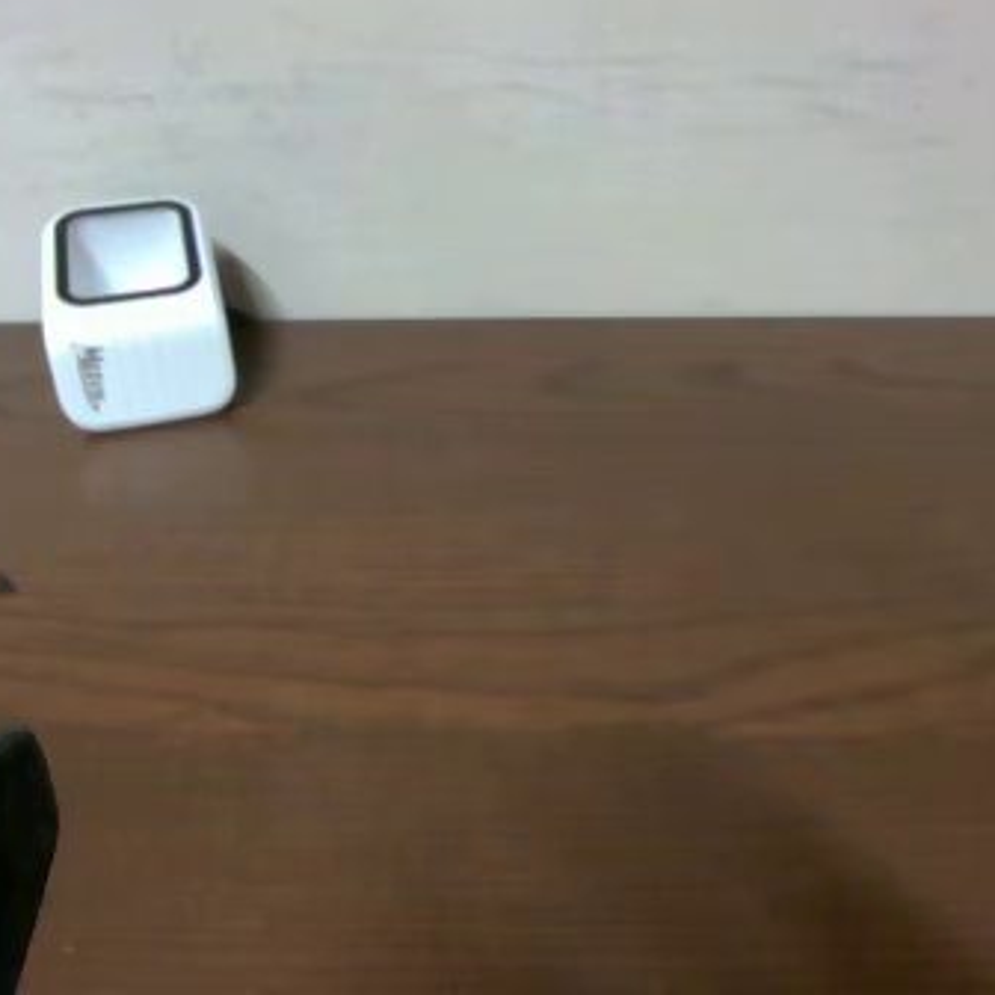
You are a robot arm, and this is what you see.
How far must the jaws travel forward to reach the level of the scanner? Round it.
Around 38cm forward.
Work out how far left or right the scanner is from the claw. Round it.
Approximately 19cm left.
